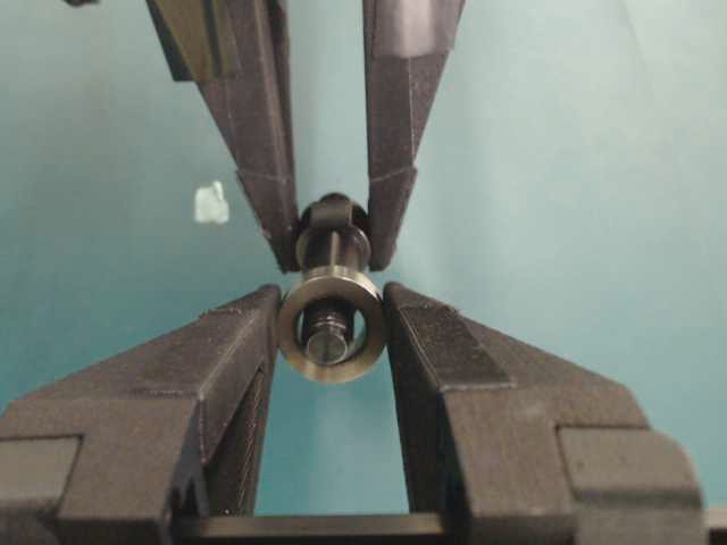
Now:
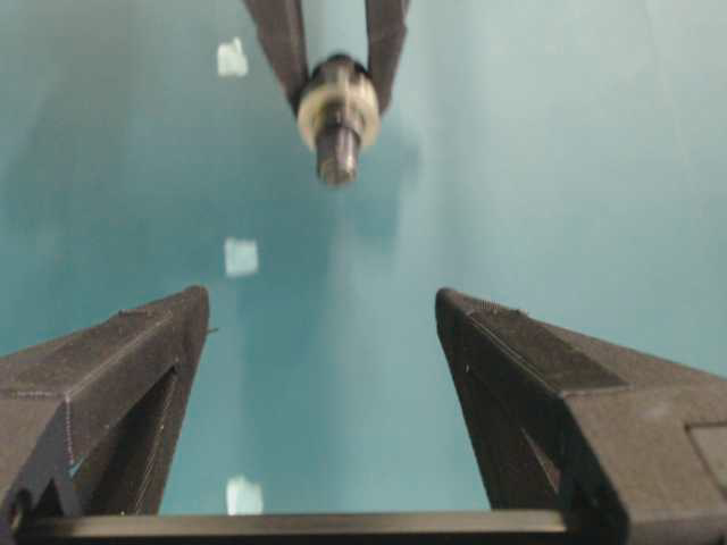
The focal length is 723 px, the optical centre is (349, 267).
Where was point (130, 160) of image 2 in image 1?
[76, 324]
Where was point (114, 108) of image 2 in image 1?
[62, 259]
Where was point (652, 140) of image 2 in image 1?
[701, 308]
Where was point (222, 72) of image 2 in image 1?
[195, 218]
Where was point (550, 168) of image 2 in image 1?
[583, 342]
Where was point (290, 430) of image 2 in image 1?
out of view
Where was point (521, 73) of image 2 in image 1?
[545, 225]
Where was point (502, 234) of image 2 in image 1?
hidden
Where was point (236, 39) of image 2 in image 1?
[214, 179]
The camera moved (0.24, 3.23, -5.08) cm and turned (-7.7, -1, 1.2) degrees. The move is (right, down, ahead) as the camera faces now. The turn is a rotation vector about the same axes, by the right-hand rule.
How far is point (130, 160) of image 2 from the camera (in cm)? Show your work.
Same point in image 1: (76, 324)
Lens distortion: small
With the camera's turn undone = (76, 324) rotated by (7.7, 1, -1.2) degrees = (91, 232)
Disparity in y = 232 − 160 = 72 px
Pixels from centre = 232 − 267 = -35 px
Depth = (focal length × move down − pixels from centre × move ahead) / disparity = (723 × 3.23 − (-35) × (-5.08)) / 72 = (2335.29 − 177.8) / 72 = 2157.49 / 72 = 30.0 cm
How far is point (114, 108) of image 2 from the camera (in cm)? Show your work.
Same point in image 1: (62, 259)
Lens distortion: small
With the camera's turn undone = (62, 259) rotated by (7.7, 1, -1.2) degrees = (73, 167)
Disparity in y = 167 − 108 = 59 px
Pixels from centre = 167 − 267 = -100 px
Depth = (focal length × move down − pixels from centre × move ahead) / disparity = (723 × 3.23 − (-100) × (-5.08)) / 59 = (2335.29 − 508) / 59 = 1827.29 / 59 = 31.0 cm
